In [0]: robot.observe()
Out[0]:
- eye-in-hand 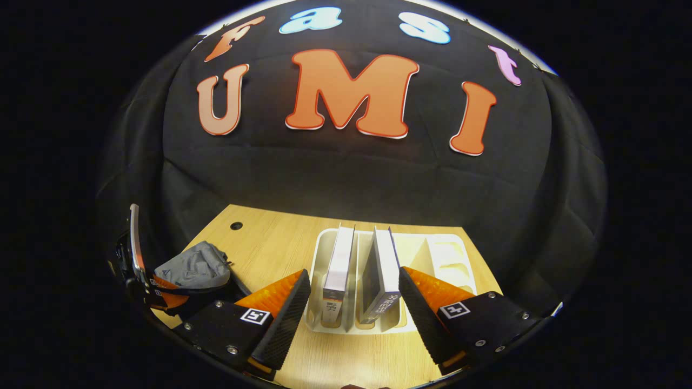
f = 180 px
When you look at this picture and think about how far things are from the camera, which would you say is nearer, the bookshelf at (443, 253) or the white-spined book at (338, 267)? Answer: The white-spined book is closer.
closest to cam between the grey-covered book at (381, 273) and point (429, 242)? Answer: The grey-covered book at (381, 273) sits closer.
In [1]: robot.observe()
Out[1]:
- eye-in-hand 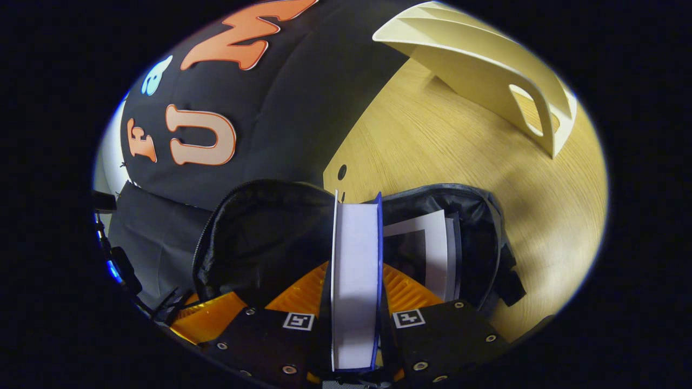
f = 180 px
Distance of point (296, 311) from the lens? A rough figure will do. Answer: Point (296, 311) sits about 0.07m away.
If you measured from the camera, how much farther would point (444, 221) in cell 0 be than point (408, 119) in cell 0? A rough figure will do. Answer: It's 0.24m farther away.
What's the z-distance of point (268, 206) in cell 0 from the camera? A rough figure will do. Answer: It's 0.70m away.
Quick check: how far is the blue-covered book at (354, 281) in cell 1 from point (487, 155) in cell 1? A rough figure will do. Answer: It comes to 0.24m.
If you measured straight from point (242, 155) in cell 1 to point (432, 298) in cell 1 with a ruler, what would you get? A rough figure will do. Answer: Estimated: 0.68m.
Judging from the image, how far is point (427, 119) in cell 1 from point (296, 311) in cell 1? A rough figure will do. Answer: I'd say 0.37m.
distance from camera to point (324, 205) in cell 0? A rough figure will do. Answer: Somewhere near 0.67m.
